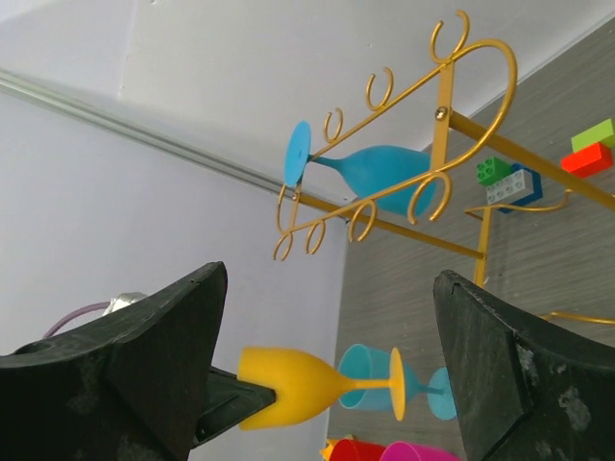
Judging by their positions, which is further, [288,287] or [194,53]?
[288,287]

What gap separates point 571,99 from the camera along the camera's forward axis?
1.834ft

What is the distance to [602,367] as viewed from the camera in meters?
0.059

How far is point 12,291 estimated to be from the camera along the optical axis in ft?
2.521

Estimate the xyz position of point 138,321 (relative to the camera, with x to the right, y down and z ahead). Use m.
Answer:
(-0.038, 0.020, 0.095)

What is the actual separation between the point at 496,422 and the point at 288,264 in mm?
964

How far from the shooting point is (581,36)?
57.8cm

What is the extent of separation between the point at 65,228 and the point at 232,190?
362mm

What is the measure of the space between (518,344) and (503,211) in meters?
0.581

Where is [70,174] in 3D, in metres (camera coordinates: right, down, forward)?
(-0.483, -0.115, 0.879)

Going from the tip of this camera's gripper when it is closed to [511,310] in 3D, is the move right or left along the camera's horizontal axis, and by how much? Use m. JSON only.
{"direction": "right", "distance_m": 0.043}

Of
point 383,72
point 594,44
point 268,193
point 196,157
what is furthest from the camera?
point 268,193

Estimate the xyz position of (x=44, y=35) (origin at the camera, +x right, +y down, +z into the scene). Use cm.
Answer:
(-46.4, -34.7, 76.3)

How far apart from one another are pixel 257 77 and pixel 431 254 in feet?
1.502

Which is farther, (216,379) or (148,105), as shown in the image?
(148,105)

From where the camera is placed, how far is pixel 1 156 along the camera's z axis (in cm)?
83.2

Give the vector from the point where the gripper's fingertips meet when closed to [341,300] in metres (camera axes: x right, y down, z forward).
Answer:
(0.075, 0.148, 0.836)

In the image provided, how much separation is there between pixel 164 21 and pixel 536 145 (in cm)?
62.6

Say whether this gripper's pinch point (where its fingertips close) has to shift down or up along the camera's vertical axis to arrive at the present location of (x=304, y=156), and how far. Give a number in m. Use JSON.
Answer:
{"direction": "up", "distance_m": 0.096}

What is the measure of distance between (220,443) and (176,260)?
0.387 m

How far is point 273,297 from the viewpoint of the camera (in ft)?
3.278

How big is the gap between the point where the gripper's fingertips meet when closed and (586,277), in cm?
45.0

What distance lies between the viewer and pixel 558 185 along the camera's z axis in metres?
0.535

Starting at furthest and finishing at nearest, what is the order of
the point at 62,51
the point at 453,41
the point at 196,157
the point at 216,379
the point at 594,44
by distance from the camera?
the point at 196,157, the point at 62,51, the point at 453,41, the point at 594,44, the point at 216,379

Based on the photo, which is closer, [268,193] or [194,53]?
[194,53]

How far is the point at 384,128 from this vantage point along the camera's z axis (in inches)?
33.58

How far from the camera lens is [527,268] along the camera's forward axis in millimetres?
541
